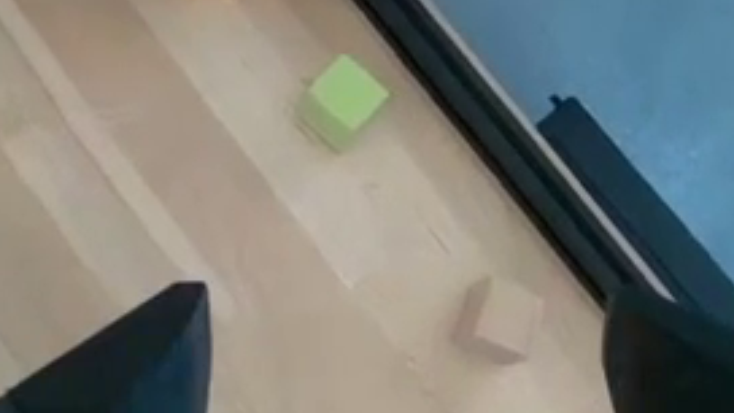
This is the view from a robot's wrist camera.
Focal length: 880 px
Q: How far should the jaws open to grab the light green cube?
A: About 0.040 meters.
